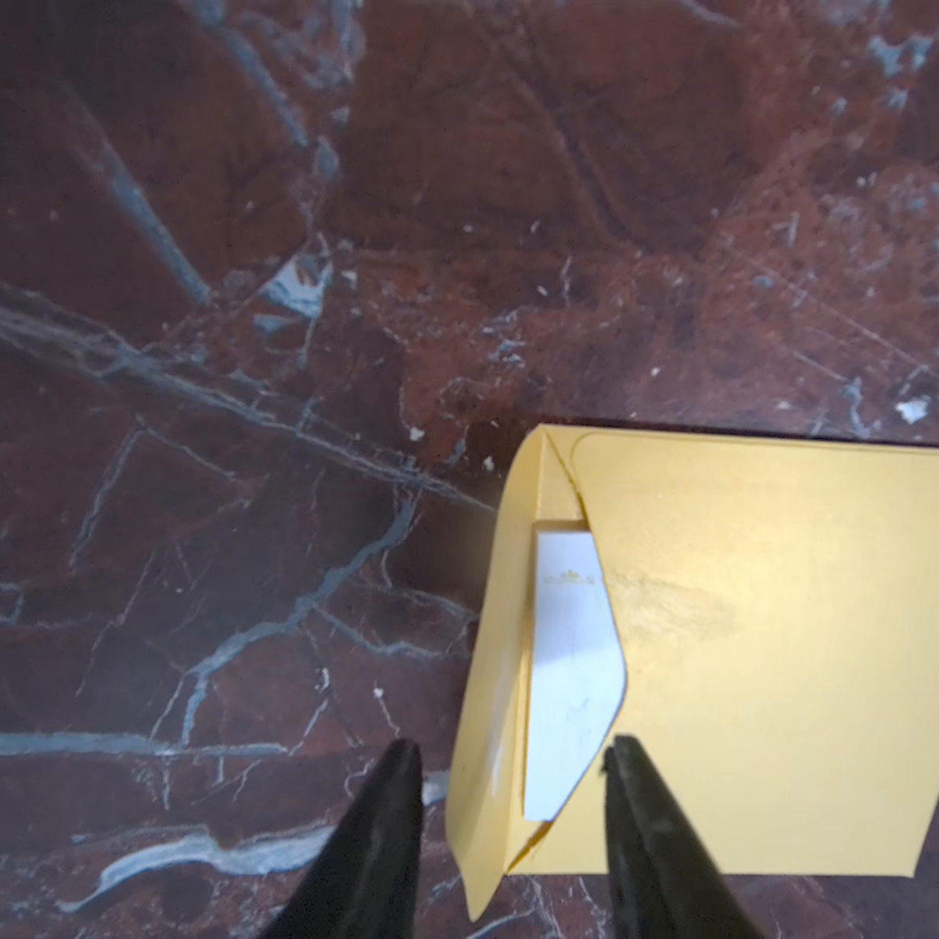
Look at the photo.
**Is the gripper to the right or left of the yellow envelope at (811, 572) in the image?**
left

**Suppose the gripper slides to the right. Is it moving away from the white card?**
no

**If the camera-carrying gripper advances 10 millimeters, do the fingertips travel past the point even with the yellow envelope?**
no

